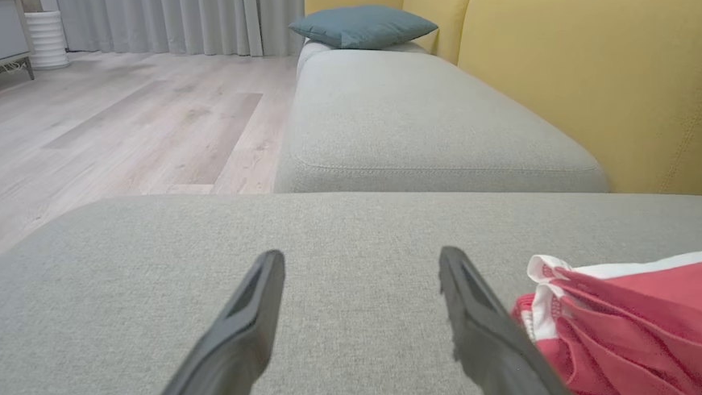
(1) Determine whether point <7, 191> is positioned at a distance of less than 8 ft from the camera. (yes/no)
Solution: Yes
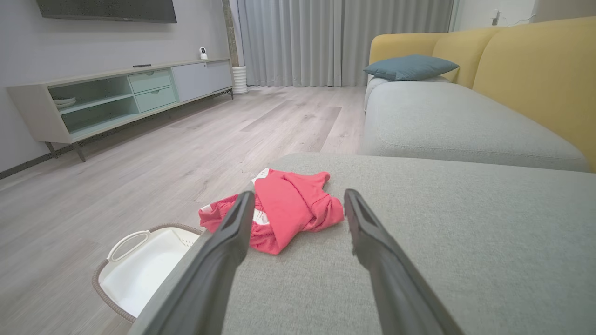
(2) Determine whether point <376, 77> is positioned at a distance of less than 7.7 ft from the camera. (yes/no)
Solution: Yes
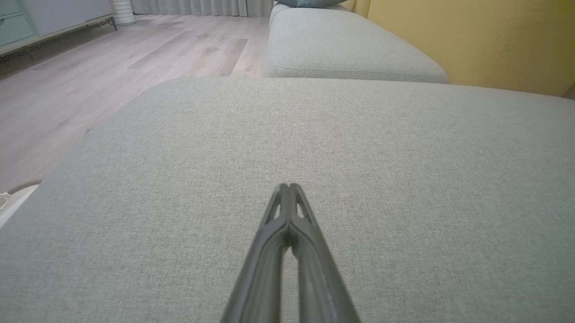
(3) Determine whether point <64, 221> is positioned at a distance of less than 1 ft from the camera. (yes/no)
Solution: Yes
